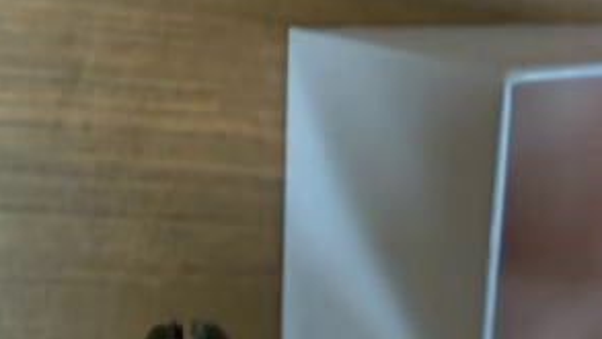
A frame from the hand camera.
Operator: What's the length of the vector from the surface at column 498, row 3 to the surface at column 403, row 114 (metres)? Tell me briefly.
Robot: 0.089 m
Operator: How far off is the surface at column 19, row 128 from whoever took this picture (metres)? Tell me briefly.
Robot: Its depth is about 0.162 m.
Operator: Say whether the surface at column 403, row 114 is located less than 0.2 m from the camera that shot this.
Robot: Yep.
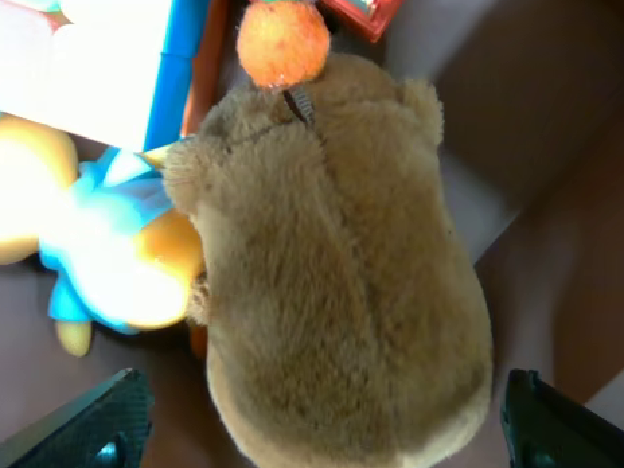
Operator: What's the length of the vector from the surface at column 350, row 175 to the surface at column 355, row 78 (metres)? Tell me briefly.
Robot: 0.028 m
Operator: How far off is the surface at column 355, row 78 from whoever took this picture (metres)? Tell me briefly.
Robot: Its depth is about 0.105 m.
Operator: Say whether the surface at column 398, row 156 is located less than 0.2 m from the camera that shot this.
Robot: Yep.
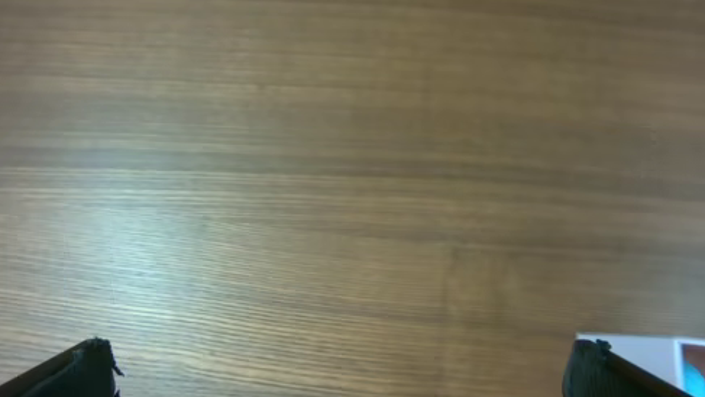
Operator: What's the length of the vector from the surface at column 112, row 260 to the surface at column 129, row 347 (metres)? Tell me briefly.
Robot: 0.058 m
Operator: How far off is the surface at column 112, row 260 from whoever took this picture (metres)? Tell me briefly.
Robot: Its depth is about 0.307 m.
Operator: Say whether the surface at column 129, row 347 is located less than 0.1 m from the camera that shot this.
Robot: Nope.
